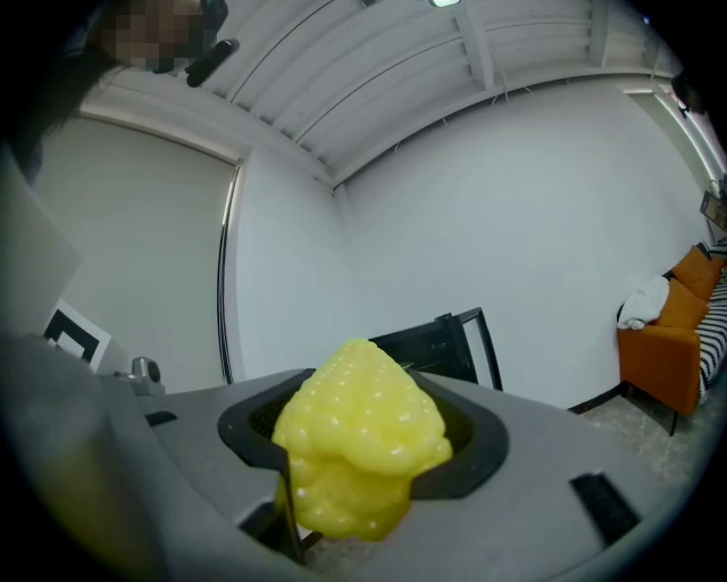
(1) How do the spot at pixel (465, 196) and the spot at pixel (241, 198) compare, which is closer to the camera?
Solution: The spot at pixel (241, 198)
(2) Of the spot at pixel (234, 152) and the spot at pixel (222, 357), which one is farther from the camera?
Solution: The spot at pixel (234, 152)
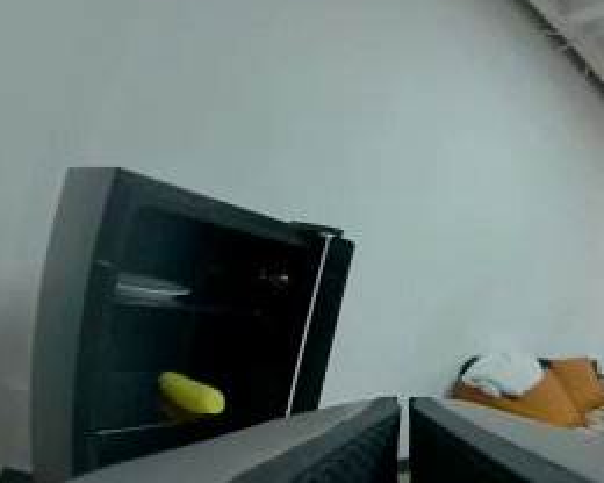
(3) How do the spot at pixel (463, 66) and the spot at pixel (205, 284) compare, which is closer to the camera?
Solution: The spot at pixel (205, 284)
